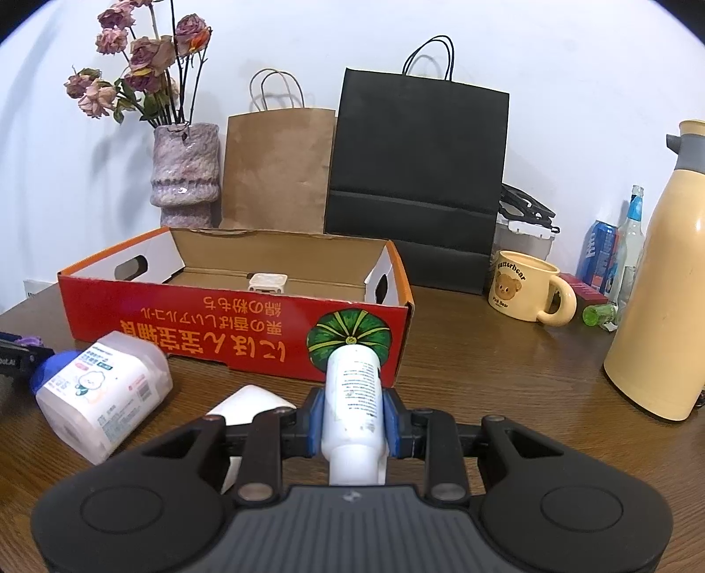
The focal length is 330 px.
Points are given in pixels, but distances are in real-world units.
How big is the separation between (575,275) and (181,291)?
0.697 metres

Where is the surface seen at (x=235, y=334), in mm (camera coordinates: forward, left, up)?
(233, 88, -12)

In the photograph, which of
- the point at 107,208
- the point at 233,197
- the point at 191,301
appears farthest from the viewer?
the point at 107,208

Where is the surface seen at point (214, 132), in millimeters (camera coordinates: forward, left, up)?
(474, 246, 329)

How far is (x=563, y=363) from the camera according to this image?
312 millimetres

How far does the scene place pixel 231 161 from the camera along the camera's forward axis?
1.708ft

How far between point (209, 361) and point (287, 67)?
550mm

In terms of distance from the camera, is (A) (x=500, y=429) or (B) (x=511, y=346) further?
(B) (x=511, y=346)

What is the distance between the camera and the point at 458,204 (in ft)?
1.460

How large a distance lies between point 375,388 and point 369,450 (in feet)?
0.108

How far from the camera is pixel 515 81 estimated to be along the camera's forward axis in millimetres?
432

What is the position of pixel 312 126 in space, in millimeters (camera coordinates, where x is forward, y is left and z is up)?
(470, 68, 314)

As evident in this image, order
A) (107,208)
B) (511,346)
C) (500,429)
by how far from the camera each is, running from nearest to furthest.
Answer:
1. (500,429)
2. (511,346)
3. (107,208)

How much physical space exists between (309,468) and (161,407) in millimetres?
115

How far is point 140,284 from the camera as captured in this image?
216mm

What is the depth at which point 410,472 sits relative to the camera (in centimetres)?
17.0

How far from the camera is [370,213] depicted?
46.8 cm

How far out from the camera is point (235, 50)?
45.6 cm

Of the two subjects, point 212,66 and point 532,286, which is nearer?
point 532,286

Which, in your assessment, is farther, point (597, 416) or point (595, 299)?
point (595, 299)

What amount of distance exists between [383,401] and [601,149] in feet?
2.276

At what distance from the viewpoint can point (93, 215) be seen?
0.633 m

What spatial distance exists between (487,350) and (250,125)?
0.523m
